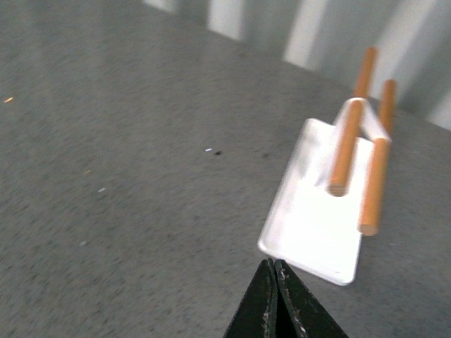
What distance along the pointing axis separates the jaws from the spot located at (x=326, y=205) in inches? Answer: Moving straight along its axis, the tool tip reaches the level of the spot located at (x=326, y=205) after 11 inches.
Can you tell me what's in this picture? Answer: A white tray-like object with two orange-brown rods over it sits on a dark speckled surface, with a dark pointed gripper tip at the bottom edge.
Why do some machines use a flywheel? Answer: A flywheel stores rotational energy and helps keep the machine's speed steady.
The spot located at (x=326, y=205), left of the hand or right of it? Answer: For alignment with the spot located at (x=326, y=205), the direction of travel is right.
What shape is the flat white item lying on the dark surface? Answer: A rectangle with rounded corners
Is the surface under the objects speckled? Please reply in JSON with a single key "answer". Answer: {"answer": "yes"}
